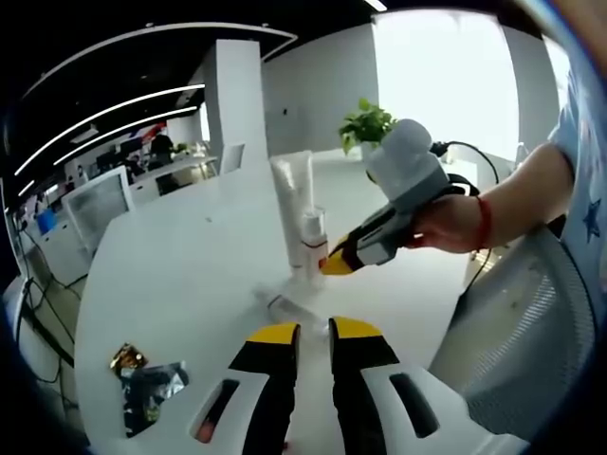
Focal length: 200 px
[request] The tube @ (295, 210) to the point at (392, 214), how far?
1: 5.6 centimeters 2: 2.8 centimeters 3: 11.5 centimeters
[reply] 3: 11.5 centimeters
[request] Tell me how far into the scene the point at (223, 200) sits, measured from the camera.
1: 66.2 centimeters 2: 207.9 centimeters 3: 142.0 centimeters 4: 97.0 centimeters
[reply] 1: 66.2 centimeters
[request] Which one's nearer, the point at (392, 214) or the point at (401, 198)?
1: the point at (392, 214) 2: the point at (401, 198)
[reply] 2: the point at (401, 198)
